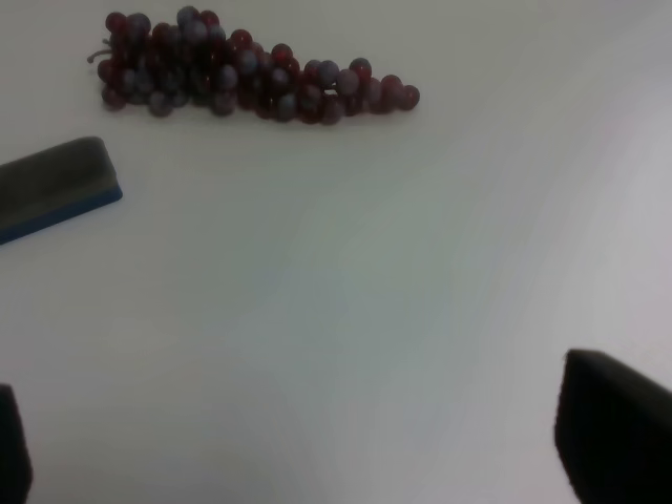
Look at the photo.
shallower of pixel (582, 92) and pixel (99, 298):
Pixel (99, 298)
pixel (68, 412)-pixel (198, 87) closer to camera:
Pixel (68, 412)
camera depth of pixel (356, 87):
47.3cm
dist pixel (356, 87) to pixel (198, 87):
12.6cm
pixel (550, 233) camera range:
44.4cm
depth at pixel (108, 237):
46.5cm
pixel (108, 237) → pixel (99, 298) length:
5.1cm
